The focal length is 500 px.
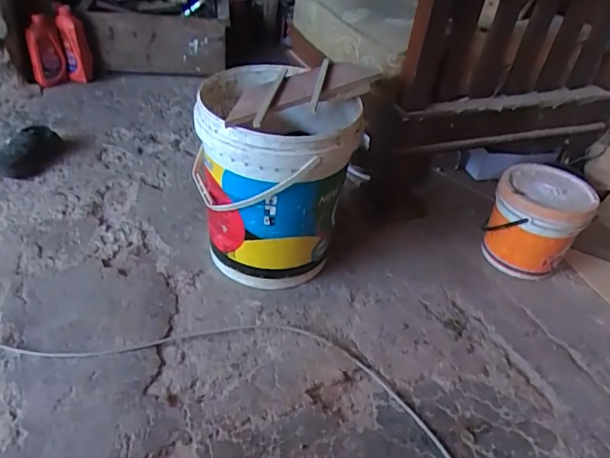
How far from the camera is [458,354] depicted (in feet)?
3.162

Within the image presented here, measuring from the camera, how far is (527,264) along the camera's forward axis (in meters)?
1.134

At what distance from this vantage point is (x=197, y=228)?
1142 millimetres

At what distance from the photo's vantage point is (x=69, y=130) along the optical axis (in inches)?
56.00

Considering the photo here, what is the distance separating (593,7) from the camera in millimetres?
1183

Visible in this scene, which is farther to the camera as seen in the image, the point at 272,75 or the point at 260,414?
the point at 272,75

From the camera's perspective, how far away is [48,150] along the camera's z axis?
1.299m

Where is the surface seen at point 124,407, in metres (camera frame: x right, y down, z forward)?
(-0.290, 0.285, 0.791)

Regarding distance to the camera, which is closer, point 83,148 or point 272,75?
point 272,75

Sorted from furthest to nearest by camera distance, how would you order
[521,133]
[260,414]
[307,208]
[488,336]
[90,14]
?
1. [90,14]
2. [521,133]
3. [488,336]
4. [307,208]
5. [260,414]

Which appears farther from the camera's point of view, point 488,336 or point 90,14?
point 90,14

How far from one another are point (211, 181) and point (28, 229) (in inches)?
18.84

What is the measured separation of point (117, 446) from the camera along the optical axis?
29.38 inches

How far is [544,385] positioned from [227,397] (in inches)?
22.98

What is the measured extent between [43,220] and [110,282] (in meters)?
0.263

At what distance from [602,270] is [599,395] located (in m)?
0.384

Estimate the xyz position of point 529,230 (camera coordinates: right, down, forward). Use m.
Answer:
(0.477, 0.003, 1.073)

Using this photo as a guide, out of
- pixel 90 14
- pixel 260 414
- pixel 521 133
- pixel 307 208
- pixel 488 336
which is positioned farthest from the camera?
pixel 90 14

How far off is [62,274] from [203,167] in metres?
0.371

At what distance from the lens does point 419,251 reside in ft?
3.906

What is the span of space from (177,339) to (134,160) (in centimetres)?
61.4

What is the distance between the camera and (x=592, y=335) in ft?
3.400

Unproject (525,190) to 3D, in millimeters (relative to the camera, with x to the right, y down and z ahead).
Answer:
(478, -83, 1094)
